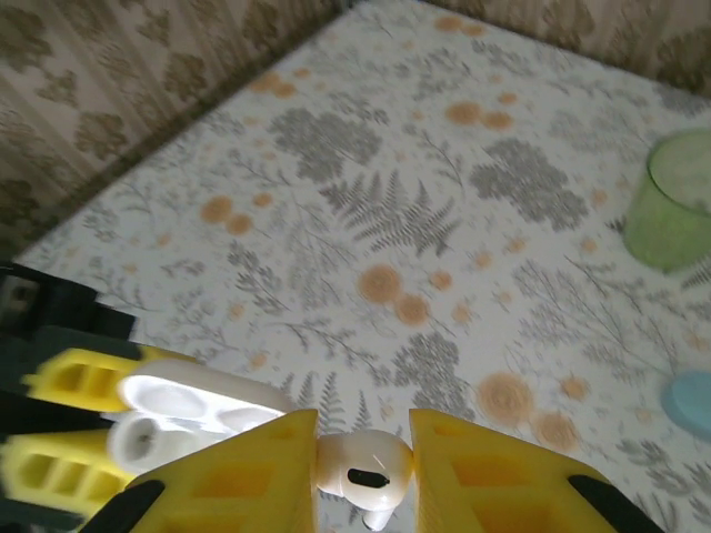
Quick one: depth of the earbud near [361, 472] in m? -> It's 0.09 m away.
Which lies at the greater depth: the surface at [680, 376] or the surface at [383, 198]? -> That's the surface at [383, 198].
In this image, which is closer: the surface at [131, 307] or the surface at [448, 370]? -> The surface at [448, 370].
So how far away from us is the surface at [568, 209] in this picture in m? -> I'd say 0.42 m.
Which is farther out, the surface at [89, 408] or the surface at [398, 252]? -> The surface at [398, 252] is further away.
Work out how far the surface at [89, 408] is from the surface at [131, 307]. (Unit: m) -> I get 0.33 m.
